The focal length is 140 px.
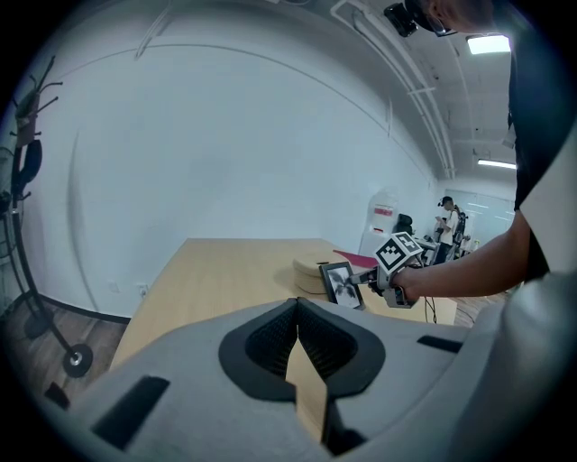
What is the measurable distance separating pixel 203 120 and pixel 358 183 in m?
1.320

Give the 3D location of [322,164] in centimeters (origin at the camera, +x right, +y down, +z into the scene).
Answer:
(23.6, -51.6, 98.9)

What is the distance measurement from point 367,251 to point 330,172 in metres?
0.920

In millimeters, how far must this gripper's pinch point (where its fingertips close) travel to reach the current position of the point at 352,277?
313

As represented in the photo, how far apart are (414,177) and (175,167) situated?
3.043 metres

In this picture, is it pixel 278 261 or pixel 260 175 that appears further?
pixel 260 175

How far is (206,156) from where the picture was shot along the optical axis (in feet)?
2.140

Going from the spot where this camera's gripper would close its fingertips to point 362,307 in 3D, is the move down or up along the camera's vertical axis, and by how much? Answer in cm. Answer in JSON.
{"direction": "down", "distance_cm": 17.3}

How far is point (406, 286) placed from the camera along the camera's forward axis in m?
0.225

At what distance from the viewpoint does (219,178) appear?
2.351 ft

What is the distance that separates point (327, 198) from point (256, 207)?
578 millimetres

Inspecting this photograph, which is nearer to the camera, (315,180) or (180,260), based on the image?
(180,260)

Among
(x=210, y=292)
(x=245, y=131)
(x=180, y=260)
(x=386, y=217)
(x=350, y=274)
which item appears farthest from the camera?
(x=386, y=217)

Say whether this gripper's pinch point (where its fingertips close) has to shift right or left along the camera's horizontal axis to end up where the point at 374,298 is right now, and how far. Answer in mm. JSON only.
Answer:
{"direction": "right", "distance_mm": 273}

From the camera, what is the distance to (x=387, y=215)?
1.227 meters

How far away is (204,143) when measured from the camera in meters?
0.625

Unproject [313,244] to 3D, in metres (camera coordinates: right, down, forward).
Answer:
(0.147, 0.099, 0.926)

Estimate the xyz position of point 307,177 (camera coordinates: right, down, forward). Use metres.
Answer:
(0.117, -0.395, 0.962)

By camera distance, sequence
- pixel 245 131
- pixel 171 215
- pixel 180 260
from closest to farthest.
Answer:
pixel 180 260 → pixel 171 215 → pixel 245 131

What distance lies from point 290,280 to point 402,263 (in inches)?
13.83

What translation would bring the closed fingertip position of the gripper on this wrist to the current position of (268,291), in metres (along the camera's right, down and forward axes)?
(-0.081, 0.132, 0.284)

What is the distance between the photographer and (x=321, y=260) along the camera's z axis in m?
0.471

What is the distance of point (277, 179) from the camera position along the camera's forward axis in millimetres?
871

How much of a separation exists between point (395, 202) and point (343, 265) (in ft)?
4.228

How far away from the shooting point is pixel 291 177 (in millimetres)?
910

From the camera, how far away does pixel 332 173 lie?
1046 millimetres

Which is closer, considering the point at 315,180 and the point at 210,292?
the point at 210,292
